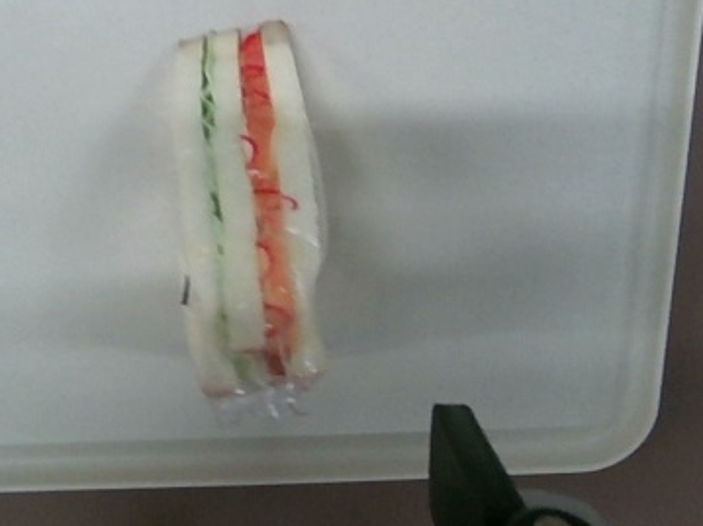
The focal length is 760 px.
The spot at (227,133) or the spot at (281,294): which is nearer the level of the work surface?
the spot at (227,133)

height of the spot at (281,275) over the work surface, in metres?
0.087 meters

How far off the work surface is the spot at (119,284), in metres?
0.000 meters

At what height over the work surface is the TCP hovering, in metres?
0.178 meters

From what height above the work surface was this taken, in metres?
0.324 meters

